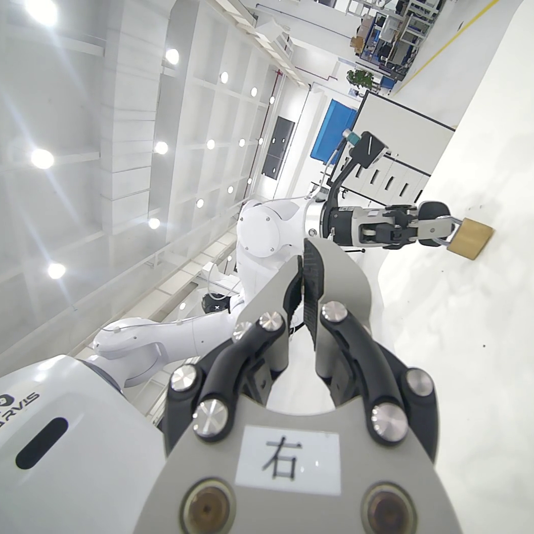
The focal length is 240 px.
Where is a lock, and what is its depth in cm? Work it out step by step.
Pixel: (470, 237)
Edge pixels: (455, 253), (468, 218)
Size in the image = sqrt((468 - 455)^2 + (253 - 218)^2) = 37 px
True size ≈ 4.4 cm
Distance = focal length * true size / size in the image = 240 * 4.4 / 37 = 28.5 cm
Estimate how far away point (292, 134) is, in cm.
606.9
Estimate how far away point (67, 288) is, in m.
3.406
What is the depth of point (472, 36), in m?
2.358
